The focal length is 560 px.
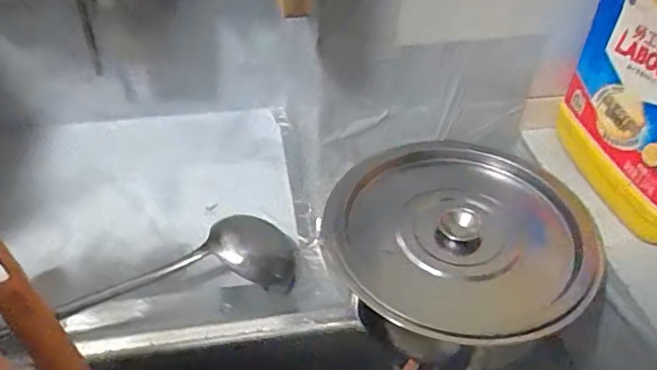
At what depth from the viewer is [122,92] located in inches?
25.91

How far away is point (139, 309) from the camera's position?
0.51 meters

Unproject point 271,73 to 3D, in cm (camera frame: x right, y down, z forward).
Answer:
(-7.0, -13.7, 68.9)

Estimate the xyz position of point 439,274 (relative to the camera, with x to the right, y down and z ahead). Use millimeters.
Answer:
(79, 64, 401)

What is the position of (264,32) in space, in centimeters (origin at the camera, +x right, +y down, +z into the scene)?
(-7.3, -17.3, 63.7)

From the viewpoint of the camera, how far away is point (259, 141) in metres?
0.69

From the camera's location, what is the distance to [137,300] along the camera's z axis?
0.51 m

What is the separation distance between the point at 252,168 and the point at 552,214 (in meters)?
0.35

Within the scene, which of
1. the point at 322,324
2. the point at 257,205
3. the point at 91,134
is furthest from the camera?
the point at 91,134

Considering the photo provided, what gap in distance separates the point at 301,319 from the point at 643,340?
0.26 meters

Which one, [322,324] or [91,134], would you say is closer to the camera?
[322,324]

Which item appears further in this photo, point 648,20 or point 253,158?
point 253,158

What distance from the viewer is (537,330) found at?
35.5 centimetres

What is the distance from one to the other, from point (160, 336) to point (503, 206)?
0.30 metres

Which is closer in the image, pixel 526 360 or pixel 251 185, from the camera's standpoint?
pixel 526 360

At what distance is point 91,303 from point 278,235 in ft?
0.58

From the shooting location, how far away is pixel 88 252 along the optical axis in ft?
1.83

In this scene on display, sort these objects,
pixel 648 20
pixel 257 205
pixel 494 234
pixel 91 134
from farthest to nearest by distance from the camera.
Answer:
1. pixel 91 134
2. pixel 257 205
3. pixel 494 234
4. pixel 648 20

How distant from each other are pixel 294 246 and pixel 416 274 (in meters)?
0.18

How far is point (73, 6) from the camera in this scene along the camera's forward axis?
58.3 centimetres

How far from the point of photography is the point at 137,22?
0.57 metres

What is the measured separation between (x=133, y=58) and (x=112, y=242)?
0.20m

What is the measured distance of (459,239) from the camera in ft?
1.39
